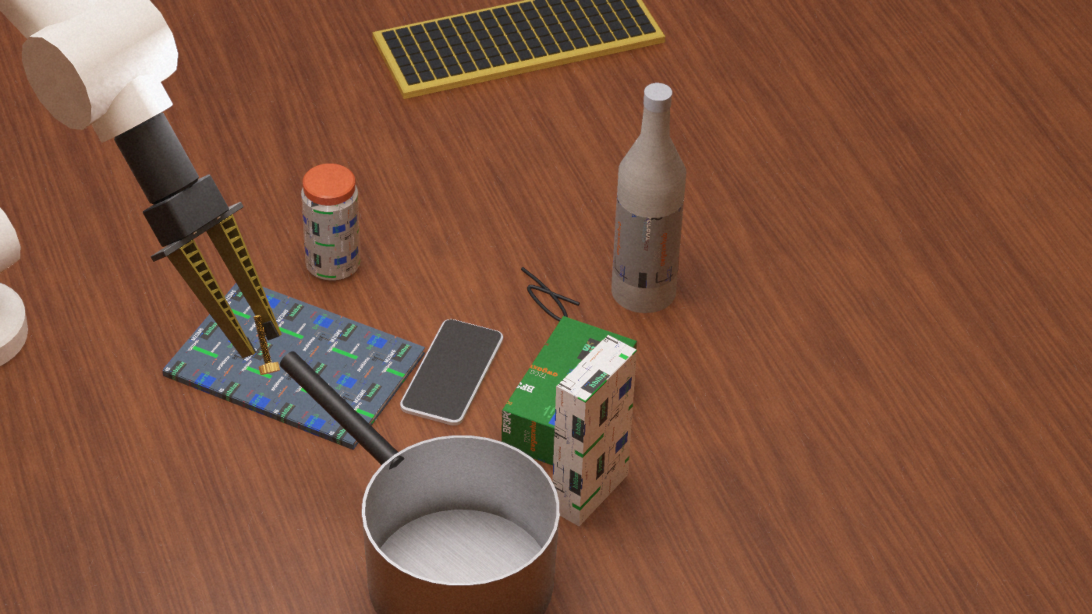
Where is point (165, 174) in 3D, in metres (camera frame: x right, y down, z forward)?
(-0.352, -0.123, 2.292)

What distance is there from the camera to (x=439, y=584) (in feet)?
7.973

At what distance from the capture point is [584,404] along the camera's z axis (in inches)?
98.53

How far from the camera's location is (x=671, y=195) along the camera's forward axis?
2749 mm

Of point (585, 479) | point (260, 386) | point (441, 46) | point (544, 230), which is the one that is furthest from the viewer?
point (441, 46)

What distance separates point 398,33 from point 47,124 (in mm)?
463

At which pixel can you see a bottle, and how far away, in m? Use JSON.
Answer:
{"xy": [649, 212], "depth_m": 2.760}

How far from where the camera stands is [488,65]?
3.160m

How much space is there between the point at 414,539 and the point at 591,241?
0.509 metres

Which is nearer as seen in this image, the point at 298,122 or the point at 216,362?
the point at 216,362

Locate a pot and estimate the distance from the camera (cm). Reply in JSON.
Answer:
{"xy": [449, 519], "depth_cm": 263.4}

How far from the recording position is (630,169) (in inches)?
107.99

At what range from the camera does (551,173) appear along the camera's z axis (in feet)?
9.977

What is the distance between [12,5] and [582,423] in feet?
2.315

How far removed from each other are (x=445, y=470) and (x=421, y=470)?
28 mm

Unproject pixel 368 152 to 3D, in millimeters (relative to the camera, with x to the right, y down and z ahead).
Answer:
(-220, -192, 3061)

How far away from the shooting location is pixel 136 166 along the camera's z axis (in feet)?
7.531

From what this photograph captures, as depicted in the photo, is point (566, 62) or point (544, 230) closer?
point (544, 230)

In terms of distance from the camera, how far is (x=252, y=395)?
2.748 meters
